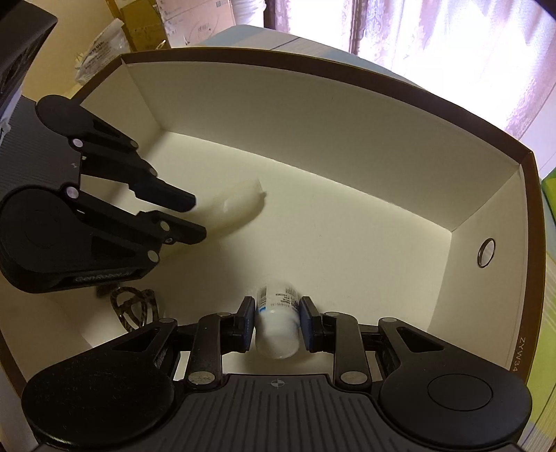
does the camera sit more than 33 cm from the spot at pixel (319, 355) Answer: no
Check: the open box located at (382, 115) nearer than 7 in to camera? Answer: yes
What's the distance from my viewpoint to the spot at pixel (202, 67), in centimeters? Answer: The depth is 15 cm.
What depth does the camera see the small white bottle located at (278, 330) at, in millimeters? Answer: 116 mm.
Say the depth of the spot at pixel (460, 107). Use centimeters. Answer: Somewhere near 10 cm.
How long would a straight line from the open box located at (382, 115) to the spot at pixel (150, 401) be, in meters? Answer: Just about 0.16 m.
